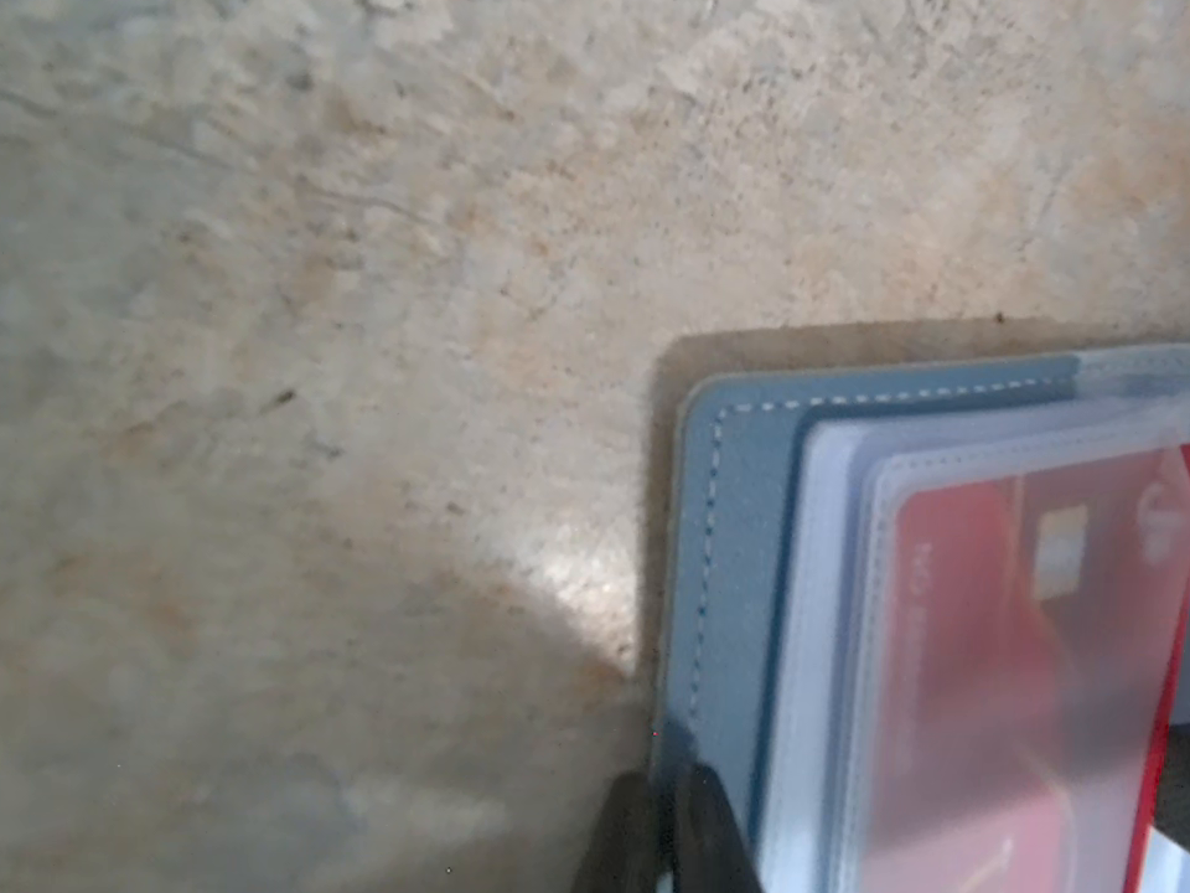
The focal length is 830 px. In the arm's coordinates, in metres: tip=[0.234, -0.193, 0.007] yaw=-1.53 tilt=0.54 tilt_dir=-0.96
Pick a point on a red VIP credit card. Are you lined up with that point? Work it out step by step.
Red VIP credit card: pixel (1038, 571)
Where the gripper would land: (638, 798)
Gap right in the picture ~ 0.048 m
Gap up in the picture ~ 0.021 m
Picture right, in the arm's axes = (cos(yaw), sin(yaw)) = (cos(-1.53), sin(-1.53)) = (0.041, -0.999)
Picture up, in the arm's axes = (-sin(yaw), cos(yaw)) = (0.999, 0.041)
Move = gap right * picture right + gap up * picture up = 0.048 * (0.041, -0.999) + 0.021 * (0.999, 0.041) = (0.023, -0.047) m
Target = tip + move = (0.234, -0.193) + (0.023, -0.047) = (0.257, -0.240) m
Length of the move = sqrt(0.023**2 + (-0.047)**2) = 0.052 m
Lined up (within 0.02 m)? 0.052 >= 0.02, so no
